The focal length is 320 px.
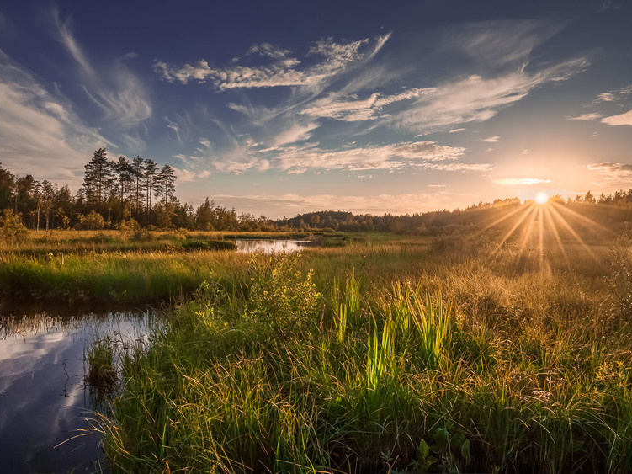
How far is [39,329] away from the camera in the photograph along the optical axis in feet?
29.3

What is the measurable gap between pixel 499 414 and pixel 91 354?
22.4 feet

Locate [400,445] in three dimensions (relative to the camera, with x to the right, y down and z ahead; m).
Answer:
(0.84, 2.03, 3.09)

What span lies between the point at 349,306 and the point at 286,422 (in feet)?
9.73

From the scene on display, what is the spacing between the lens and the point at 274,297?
5202mm

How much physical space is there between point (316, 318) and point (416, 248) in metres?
13.9

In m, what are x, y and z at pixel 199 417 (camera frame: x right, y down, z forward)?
(-1.15, 1.81, 3.31)

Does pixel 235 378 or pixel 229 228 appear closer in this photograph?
pixel 235 378

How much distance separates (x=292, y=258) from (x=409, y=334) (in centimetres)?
251

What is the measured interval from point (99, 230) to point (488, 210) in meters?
72.1

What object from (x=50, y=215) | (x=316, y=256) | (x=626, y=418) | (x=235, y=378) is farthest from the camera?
(x=50, y=215)

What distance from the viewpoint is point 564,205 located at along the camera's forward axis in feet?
181

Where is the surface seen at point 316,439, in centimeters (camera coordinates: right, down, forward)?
(2, 180, 286)

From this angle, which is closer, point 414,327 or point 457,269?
point 414,327

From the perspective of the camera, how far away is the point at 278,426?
3.02 meters

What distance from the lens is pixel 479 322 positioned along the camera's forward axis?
492cm

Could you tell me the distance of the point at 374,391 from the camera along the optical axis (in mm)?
3238

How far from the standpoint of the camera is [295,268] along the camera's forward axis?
12.1 metres

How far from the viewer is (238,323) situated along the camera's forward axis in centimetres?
548

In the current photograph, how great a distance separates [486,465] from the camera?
2944 millimetres

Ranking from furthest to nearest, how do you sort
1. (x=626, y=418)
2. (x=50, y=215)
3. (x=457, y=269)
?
(x=50, y=215)
(x=457, y=269)
(x=626, y=418)

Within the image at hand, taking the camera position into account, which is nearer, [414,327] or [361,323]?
[414,327]

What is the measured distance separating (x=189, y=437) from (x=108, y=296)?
10988 mm
